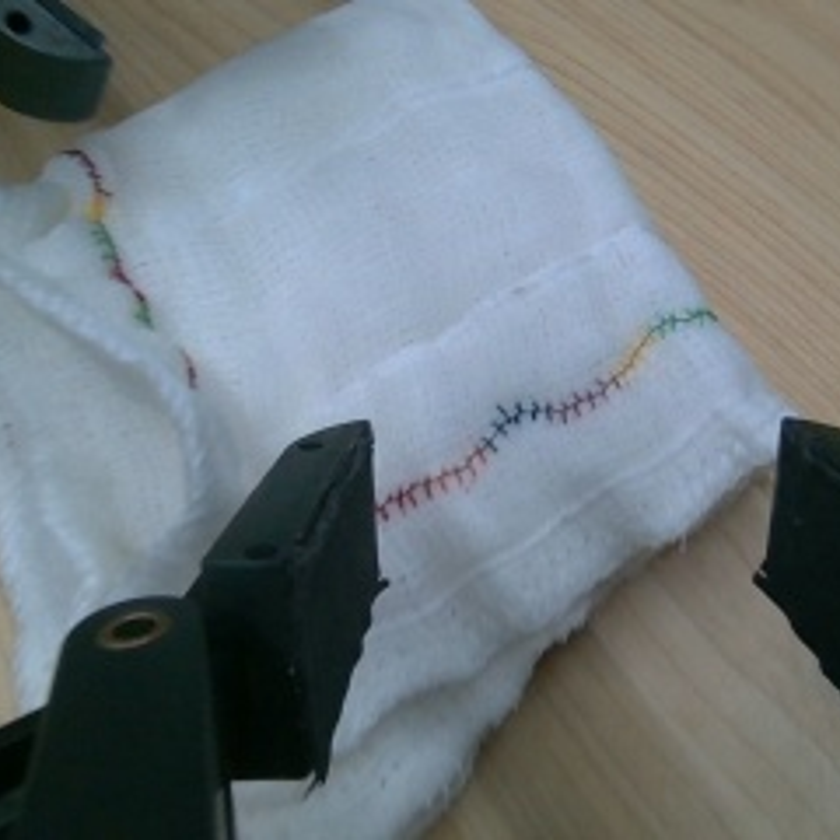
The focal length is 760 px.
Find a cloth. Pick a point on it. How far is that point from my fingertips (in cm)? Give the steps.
Where the fingertips would meet: at (569, 464), depth ≈ 11.2 cm
Cloth: at (344, 243), depth ≈ 13.9 cm
Ahead = object depth − fingertip depth = 13.9 − 11.2 = 2.7 cm
Right of the fingertips ≈ -3.9 cm
Down from the fingertips ≈ -3.9 cm
Distance = √(ahead² + right² + down²) = √(2.7² + (-3.9)² + (-3.9)²) = 6.1 cm
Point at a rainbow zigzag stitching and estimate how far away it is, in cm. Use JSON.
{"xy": [554, 411], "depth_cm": 13.1}
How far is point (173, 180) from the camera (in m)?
0.146
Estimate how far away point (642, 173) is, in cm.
19.4
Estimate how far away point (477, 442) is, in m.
0.128
